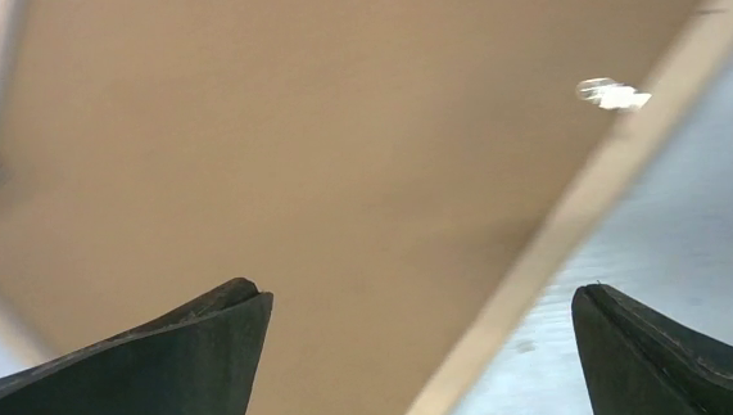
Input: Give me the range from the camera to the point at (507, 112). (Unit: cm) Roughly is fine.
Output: approx. 23 cm
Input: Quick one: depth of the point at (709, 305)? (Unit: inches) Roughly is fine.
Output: approx. 8 in
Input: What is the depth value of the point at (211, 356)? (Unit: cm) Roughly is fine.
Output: approx. 12 cm
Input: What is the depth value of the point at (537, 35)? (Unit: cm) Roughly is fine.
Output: approx. 22 cm
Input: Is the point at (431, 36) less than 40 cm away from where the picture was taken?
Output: yes
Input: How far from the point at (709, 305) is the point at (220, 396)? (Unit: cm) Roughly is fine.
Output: approx. 18 cm
